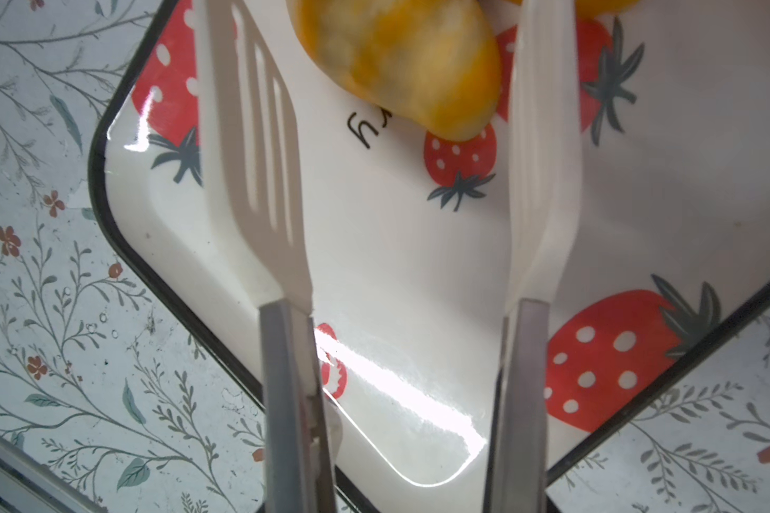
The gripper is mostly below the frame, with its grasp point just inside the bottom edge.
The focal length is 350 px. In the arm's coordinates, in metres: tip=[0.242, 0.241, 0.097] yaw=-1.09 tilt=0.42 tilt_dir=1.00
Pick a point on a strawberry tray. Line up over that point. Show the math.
Strawberry tray: pixel (400, 319)
Spot straight below the gripper: (447, 383)
Gap right in the picture: about -0.023 m
Gap up in the picture: about 0.029 m
Picture right, in the arm's axes = (cos(yaw), sin(yaw)) = (cos(-1.09), sin(-1.09)) = (0.462, -0.887)
Picture up, in the arm's axes = (-sin(yaw), cos(yaw)) = (0.887, 0.462)
Move = gap right * picture right + gap up * picture up = -0.023 * (0.462, -0.887) + 0.029 * (0.887, 0.462) = (0.015, 0.034) m
Target = tip + move = (0.242, 0.241) + (0.015, 0.034) = (0.257, 0.275) m
Distance to move = sqrt(0.015^2 + 0.034^2) = 0.037 m
Lined up before the move (within 0.02 m)? 0.037 >= 0.02, so no
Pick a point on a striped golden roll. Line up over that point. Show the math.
Striped golden roll: pixel (400, 52)
Spot straight below the gripper: (447, 383)
Gap right in the picture: about -0.013 m
Gap up in the picture: about 0.125 m
Picture right, in the arm's axes = (cos(yaw), sin(yaw)) = (cos(-1.09), sin(-1.09)) = (0.462, -0.887)
Picture up, in the arm's axes = (-sin(yaw), cos(yaw)) = (0.887, 0.462)
Move = gap right * picture right + gap up * picture up = -0.013 * (0.462, -0.887) + 0.125 * (0.887, 0.462) = (0.105, 0.069) m
Target = tip + move = (0.242, 0.241) + (0.105, 0.069) = (0.347, 0.310) m
Distance to move = sqrt(0.105^2 + 0.069^2) = 0.126 m
Lined up before the move (within 0.02 m)? 0.126 >= 0.02, so no
